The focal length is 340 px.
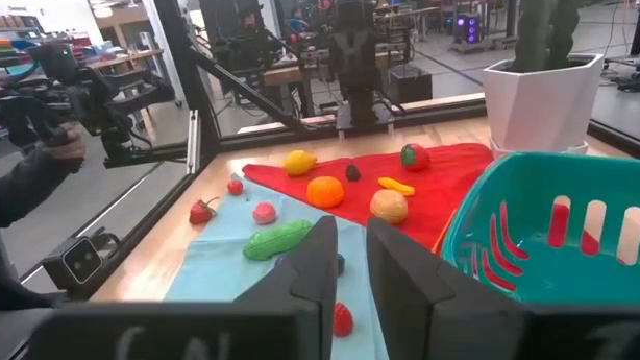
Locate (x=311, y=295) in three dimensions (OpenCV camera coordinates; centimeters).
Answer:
(-0.2, 2.1, 6.0)

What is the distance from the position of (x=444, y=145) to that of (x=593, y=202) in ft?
1.013

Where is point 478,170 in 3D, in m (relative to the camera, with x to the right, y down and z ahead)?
(0.232, -0.014, 0.487)

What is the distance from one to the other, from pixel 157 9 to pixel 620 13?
551.5cm

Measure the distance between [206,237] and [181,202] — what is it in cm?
15.8

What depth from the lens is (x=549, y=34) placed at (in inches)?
16.71

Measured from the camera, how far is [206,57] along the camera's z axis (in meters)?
0.707

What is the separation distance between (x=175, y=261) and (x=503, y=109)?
1.614 feet

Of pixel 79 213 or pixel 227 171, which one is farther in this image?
pixel 79 213

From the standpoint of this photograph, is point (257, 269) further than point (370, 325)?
Yes

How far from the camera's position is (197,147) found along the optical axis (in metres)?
0.729

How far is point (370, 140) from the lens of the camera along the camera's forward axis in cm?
70.5

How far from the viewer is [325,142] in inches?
29.15

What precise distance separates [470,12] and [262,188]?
17.587 ft

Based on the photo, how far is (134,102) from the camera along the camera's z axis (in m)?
0.832

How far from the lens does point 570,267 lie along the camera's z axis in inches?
12.18

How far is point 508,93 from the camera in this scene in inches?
17.79

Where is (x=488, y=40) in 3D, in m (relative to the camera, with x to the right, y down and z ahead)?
(2.492, -2.066, 4.925)

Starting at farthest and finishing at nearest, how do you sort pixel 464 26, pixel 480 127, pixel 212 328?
1. pixel 464 26
2. pixel 480 127
3. pixel 212 328

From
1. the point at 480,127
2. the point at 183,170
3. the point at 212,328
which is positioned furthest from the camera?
the point at 183,170

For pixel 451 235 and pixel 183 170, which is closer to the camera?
pixel 451 235

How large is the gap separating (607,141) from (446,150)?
23.4cm

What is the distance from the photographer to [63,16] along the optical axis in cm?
367.9
